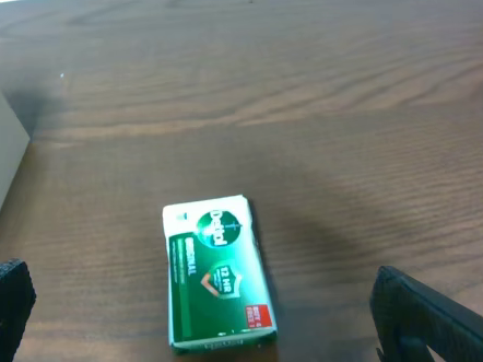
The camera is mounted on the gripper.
Q1. Does the green packet at pixel (216, 275) appear on the left or right relative to the tool tip? Return JSON.
A1. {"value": "right"}

Q2. What distance along the pointing axis separates the jaws from the green packet at pixel (216, 275), in millimetres? Return JSON.
A2. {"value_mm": 82}

